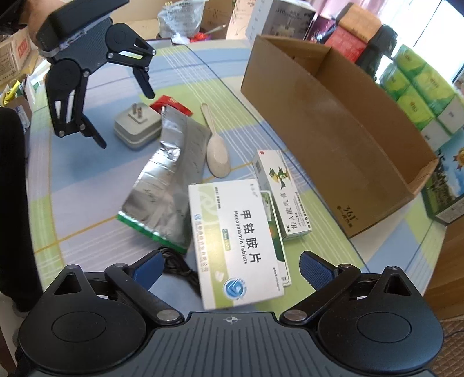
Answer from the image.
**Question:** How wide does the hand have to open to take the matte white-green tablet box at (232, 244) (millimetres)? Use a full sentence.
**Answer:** The physical width of the matte white-green tablet box at (232, 244) comes out to 71 millimetres.

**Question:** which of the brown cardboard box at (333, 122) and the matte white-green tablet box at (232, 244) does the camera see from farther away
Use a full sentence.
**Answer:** When the brown cardboard box at (333, 122) and the matte white-green tablet box at (232, 244) are compared by camera distance, the farther is the brown cardboard box.

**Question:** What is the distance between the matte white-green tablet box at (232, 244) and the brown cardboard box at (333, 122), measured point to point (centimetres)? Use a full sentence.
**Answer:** The segment joining the matte white-green tablet box at (232, 244) and the brown cardboard box at (333, 122) has a length of 19.3 centimetres.

